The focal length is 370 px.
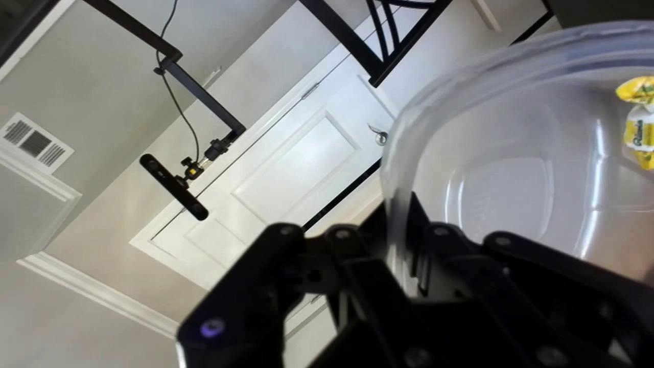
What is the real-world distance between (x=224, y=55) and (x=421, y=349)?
5.125 ft

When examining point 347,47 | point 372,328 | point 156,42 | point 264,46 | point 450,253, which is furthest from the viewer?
point 264,46

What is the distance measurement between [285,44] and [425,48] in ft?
1.798

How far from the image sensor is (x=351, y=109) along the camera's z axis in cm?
155.4

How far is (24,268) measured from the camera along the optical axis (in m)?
1.570

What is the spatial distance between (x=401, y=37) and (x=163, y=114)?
3.072ft

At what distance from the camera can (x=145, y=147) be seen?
147.9 cm

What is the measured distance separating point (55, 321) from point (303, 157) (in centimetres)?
123.2

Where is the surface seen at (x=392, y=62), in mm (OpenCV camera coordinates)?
(162, -317, 968)

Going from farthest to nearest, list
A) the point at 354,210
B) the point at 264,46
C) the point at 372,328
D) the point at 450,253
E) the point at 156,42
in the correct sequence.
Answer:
the point at 354,210 → the point at 264,46 → the point at 156,42 → the point at 450,253 → the point at 372,328

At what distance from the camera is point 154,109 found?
1420 mm

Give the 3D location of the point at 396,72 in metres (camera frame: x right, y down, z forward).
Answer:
(0.272, -0.454, 1.512)

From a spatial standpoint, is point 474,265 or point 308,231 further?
point 308,231

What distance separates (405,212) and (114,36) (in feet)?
4.796

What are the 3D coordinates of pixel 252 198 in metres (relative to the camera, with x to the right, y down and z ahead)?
(-0.345, 0.059, 1.673)

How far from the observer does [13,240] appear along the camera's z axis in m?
1.545

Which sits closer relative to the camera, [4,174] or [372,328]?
[372,328]

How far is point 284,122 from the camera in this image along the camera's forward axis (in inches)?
60.54

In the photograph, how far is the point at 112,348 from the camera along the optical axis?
167.9 cm

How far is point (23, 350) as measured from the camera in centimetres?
141.7

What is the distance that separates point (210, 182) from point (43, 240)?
0.732m

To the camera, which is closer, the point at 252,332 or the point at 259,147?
the point at 252,332

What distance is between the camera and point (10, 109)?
4.348 feet
